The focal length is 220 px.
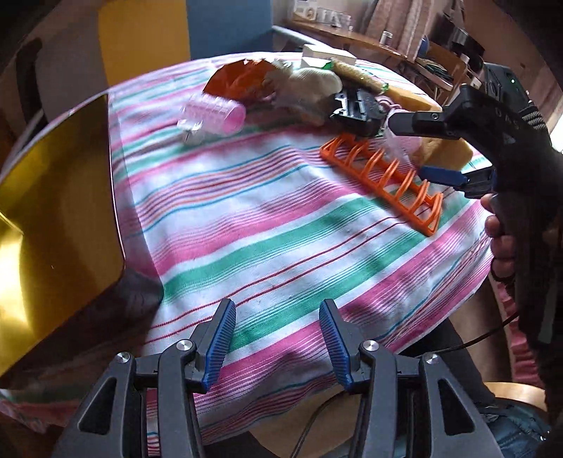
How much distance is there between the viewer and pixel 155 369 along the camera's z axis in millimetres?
65

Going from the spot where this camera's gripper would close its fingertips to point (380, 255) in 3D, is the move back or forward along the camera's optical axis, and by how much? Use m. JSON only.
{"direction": "forward", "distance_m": 0.021}

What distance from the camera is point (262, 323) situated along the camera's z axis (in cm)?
12.6

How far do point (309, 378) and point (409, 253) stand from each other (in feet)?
0.405

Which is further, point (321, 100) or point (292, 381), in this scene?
point (321, 100)

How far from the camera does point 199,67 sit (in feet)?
0.948

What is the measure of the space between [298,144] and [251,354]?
191 mm

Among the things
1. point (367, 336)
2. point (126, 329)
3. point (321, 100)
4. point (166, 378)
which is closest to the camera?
point (166, 378)

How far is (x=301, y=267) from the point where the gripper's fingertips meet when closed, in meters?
0.029

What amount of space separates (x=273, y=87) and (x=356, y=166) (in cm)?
14.1

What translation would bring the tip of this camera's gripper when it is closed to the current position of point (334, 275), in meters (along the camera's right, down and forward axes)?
(0.039, -0.014, 0.013)

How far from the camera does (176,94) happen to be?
24.2cm

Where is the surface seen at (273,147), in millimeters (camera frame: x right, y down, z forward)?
(-4, -95, 195)

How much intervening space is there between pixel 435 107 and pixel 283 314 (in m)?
0.350

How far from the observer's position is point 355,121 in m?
0.169

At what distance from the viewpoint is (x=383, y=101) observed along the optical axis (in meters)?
0.207

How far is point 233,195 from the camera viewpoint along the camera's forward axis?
16.6 centimetres

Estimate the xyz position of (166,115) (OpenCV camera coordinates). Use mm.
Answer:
(-142, -167, 215)

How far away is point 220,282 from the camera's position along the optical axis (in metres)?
0.135

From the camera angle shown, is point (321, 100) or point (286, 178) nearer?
point (286, 178)

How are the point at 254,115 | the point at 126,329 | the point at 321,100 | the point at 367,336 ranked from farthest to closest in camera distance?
the point at 254,115, the point at 321,100, the point at 367,336, the point at 126,329

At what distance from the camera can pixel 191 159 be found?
0.593 ft

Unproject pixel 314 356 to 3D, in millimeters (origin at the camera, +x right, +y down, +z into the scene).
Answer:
(23, 70, 123)

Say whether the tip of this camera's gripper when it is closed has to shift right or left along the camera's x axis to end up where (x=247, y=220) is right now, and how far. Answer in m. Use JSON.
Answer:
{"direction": "left", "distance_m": 0.021}

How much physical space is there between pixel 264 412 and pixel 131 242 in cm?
13.6

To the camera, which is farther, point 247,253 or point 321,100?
point 321,100

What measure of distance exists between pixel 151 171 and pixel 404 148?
0.265 meters
